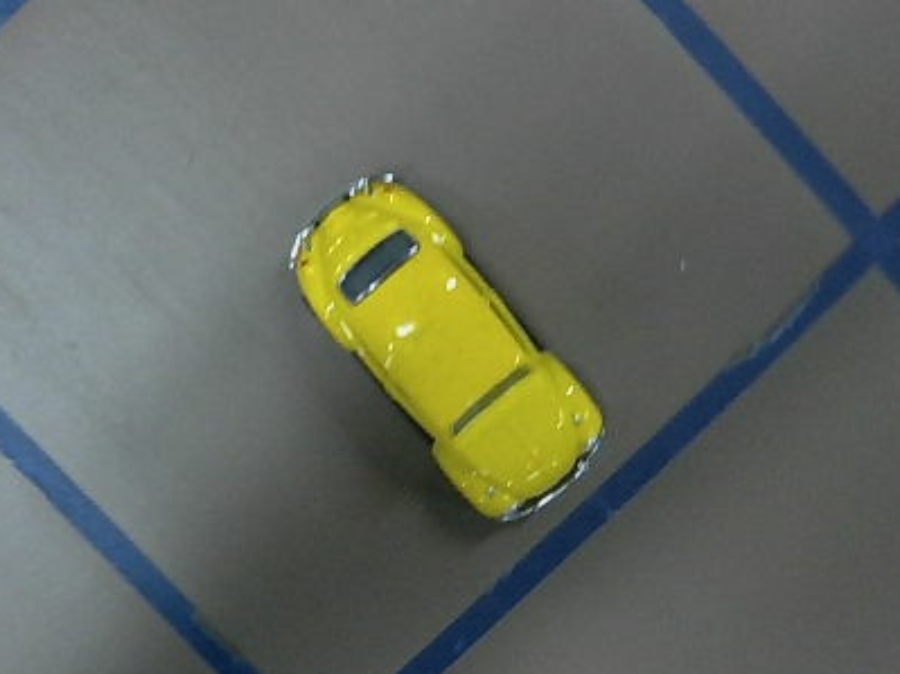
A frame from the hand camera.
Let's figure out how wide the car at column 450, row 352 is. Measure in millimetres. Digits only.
42
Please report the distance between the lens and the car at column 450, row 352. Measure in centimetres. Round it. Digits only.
30
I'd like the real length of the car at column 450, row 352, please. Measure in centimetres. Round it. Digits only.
11
